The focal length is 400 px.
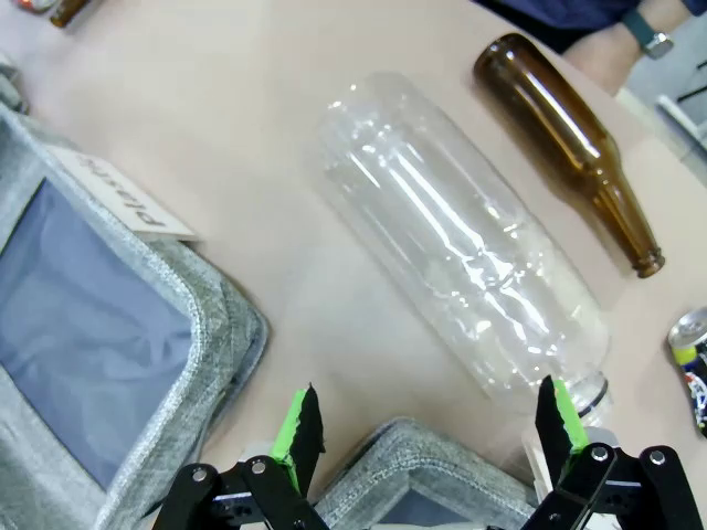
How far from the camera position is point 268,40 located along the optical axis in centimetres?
28.0

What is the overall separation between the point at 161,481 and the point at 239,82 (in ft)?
0.911

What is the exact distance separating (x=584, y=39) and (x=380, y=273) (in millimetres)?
324

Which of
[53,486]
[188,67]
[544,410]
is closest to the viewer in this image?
[544,410]

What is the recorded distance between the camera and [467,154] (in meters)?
0.259

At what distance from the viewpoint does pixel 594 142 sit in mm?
217

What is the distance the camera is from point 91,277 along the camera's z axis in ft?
0.807

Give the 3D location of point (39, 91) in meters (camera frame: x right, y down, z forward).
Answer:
(-0.308, -0.186, 0.285)

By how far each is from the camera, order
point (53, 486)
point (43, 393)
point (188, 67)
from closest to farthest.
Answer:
1. point (53, 486)
2. point (43, 393)
3. point (188, 67)

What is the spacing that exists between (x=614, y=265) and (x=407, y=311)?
0.517ft

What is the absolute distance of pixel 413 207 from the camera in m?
0.254

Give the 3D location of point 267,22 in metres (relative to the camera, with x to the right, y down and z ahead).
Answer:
(-0.066, -0.211, 0.284)

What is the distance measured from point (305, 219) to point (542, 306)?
6.49 inches

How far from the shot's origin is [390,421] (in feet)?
0.755

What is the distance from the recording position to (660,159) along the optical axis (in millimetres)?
257

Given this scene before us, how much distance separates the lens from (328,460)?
23.3 centimetres

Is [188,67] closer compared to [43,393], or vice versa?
[43,393]

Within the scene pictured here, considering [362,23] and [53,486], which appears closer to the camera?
[53,486]

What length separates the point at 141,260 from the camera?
0.167 m

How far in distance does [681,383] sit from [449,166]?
0.824 ft

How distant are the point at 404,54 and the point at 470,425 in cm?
26.8

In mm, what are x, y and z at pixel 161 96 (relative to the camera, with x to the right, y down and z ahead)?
(-147, -143, 275)

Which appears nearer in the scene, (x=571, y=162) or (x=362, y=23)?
(x=571, y=162)
